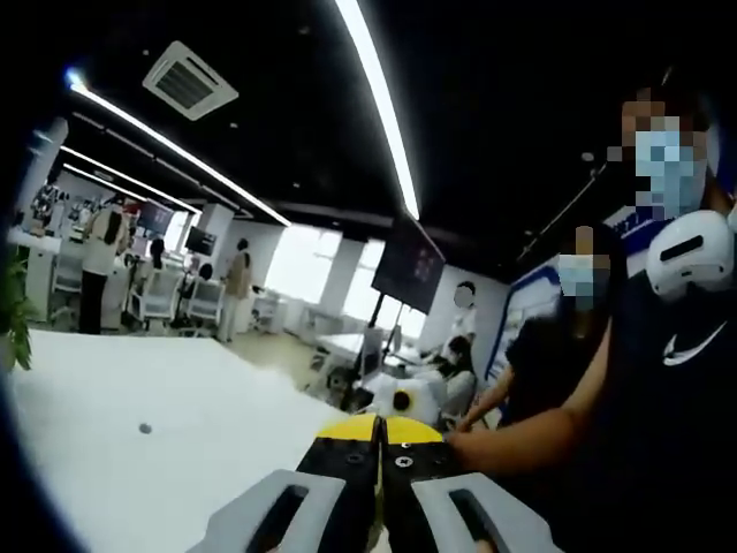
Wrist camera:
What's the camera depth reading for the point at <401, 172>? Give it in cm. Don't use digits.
Two hundred fourteen centimetres

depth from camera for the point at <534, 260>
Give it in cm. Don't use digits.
Three hundred forty-three centimetres

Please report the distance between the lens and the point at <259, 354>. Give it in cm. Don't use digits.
Three hundred thirty-two centimetres

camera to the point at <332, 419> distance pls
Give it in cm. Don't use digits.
Eighty-one centimetres

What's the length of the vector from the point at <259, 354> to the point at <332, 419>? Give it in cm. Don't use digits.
Three hundred three centimetres

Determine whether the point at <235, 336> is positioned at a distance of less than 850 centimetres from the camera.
Yep

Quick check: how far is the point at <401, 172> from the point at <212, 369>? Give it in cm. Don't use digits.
Two hundred twenty-two centimetres

